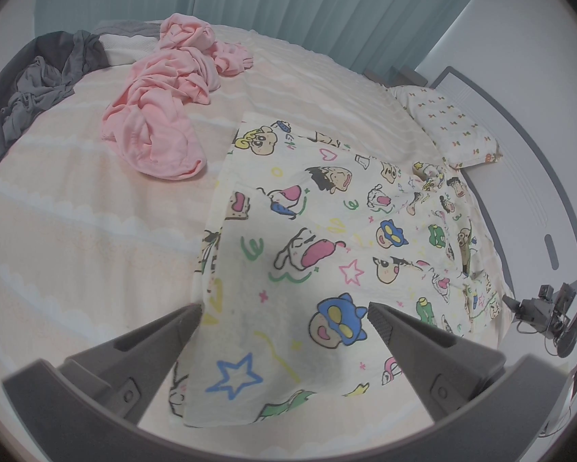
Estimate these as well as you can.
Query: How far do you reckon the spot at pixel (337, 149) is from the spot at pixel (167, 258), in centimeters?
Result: Around 22.0 centimeters, point to point.
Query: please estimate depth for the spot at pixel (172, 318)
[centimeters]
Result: About 6.7 centimeters from the camera.
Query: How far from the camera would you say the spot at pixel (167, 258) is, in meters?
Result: Approximately 0.107 meters.
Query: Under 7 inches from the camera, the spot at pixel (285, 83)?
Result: Nope.
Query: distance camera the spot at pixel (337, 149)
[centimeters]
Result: I'd say 21.0 centimeters.
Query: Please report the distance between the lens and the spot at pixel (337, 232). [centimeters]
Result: About 15.8 centimeters.
